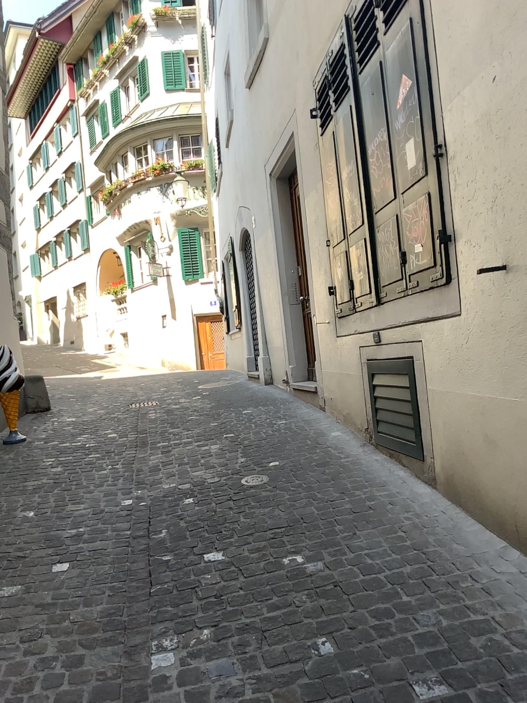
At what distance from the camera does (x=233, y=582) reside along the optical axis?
8.58 feet

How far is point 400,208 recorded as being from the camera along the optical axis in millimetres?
3447

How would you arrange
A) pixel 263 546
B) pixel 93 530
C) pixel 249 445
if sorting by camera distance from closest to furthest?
pixel 263 546
pixel 93 530
pixel 249 445

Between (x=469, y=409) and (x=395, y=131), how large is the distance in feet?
5.48

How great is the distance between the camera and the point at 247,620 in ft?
7.56

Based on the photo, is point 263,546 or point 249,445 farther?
point 249,445

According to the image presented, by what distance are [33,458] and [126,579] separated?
2.52 metres

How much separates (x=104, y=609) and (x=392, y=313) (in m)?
2.40

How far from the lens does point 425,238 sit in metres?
3.16

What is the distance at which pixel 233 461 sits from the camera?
446 cm

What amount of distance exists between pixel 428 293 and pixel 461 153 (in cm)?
80

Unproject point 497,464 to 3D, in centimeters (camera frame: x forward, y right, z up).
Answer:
(270, 107, -53)

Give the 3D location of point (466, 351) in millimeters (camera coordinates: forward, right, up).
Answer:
(2832, 977, -10)

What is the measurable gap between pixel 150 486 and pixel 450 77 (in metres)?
3.06

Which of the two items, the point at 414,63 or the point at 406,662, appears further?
the point at 414,63

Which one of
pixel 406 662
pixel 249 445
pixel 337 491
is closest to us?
pixel 406 662

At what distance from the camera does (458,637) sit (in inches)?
81.2

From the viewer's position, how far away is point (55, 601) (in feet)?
8.43

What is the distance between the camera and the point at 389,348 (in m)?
3.91

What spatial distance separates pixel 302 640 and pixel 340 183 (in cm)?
328

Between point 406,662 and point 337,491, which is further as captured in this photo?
point 337,491

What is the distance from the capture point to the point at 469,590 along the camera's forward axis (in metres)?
2.34

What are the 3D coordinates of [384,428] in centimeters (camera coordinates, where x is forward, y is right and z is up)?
(416, 85, -56)
